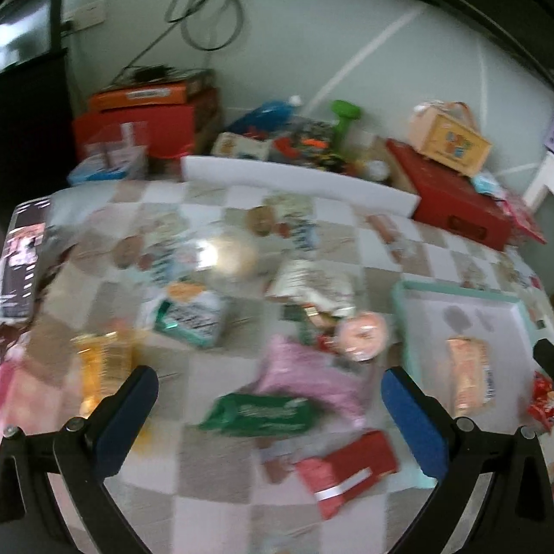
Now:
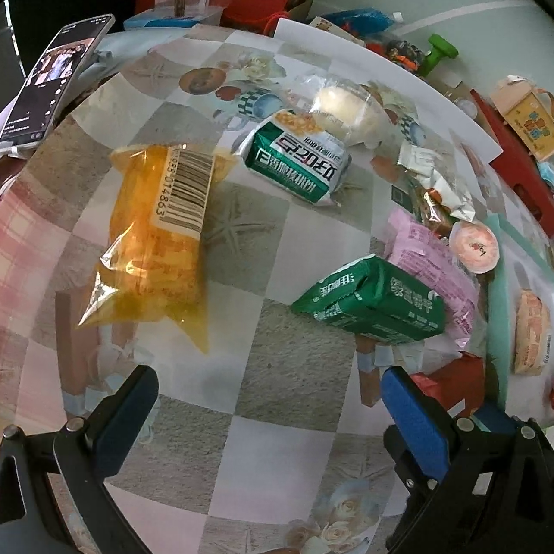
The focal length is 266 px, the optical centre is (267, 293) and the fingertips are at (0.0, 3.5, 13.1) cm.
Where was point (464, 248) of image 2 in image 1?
[349, 341]
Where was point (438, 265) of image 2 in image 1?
[303, 375]
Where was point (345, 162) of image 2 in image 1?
[227, 311]
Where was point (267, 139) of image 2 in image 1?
[163, 316]
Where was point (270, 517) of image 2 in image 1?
out of view
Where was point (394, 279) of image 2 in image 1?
[244, 405]
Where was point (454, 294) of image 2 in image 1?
[326, 393]
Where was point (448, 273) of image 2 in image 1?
[316, 378]
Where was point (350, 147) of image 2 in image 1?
[240, 285]
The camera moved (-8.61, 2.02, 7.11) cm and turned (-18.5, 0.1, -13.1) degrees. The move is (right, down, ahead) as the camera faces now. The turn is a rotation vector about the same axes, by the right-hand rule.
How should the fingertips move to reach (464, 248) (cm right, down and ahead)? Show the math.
Same point in image 1: (349, 341)
Lens distortion: too large to triangulate
Depth ≈ 16.9 cm
Right of the camera ≈ 15.8 cm
Down from the camera ≈ -3.6 cm
From the fingertips = (right, down, depth) - fingertips = (15.8, -3.6, 16.9) - (0.0, 3.5, 13.1) = (15.8, -7.1, 3.8) cm
Between the fingers? no
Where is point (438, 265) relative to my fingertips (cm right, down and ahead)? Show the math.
Same point in image 1: (303, 375)
Lens distortion: too large to triangulate
Depth ≈ 14.2 cm
Right of the camera ≈ 10.8 cm
Down from the camera ≈ -1.7 cm
From the fingertips = (right, down, depth) - fingertips = (10.8, -1.7, 14.2) - (0.0, 3.5, 13.1) = (10.8, -5.2, 1.1) cm
Between the fingers? no
